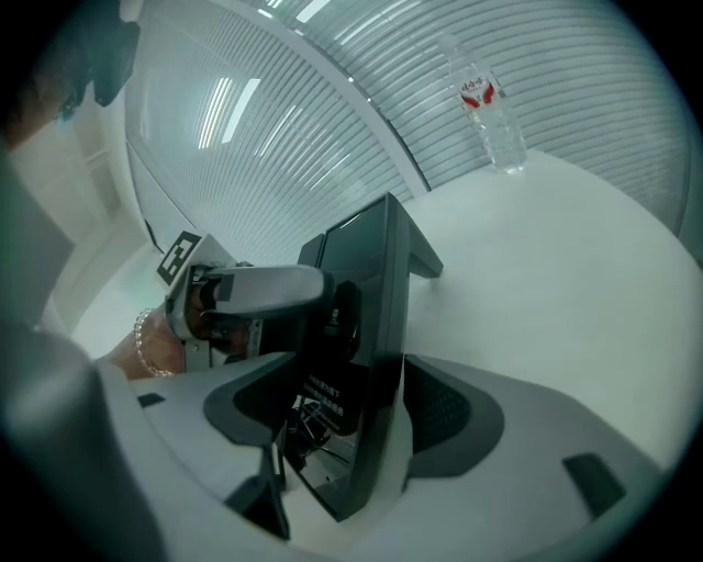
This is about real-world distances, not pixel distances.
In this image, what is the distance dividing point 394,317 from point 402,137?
394mm

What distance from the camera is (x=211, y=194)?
0.574m

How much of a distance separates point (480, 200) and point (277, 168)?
0.529 m

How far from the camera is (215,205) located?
61.6 cm

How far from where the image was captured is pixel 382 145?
0.296m

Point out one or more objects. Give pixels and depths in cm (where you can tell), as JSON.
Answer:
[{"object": "tilted telephone", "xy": [367, 287], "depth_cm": 10.3}, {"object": "clear water bottle", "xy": [490, 110]}]

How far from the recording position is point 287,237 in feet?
2.073

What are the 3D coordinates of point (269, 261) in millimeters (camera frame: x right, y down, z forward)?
(-418, -81, 792)

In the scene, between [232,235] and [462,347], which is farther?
[232,235]

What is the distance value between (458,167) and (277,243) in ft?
2.237

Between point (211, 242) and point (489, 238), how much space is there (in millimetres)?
287

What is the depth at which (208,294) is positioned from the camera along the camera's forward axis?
10.8cm

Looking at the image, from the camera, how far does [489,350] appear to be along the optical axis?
0.092 m

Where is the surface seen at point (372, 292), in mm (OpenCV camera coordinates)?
(13, 9, 100)

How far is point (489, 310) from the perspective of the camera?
0.363 ft

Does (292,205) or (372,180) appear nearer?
(372,180)

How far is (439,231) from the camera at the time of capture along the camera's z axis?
22.5 centimetres

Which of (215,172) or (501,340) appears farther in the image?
(215,172)
